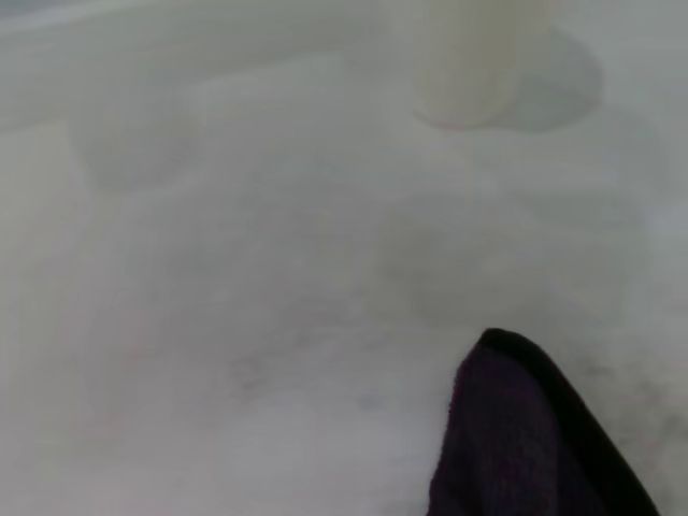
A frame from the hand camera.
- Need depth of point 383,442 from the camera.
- 21.0 cm
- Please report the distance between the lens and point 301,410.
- 21.7 cm
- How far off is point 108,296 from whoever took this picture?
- 24.3 cm
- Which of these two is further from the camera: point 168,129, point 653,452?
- Point 168,129
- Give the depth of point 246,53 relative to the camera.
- 31.7 cm
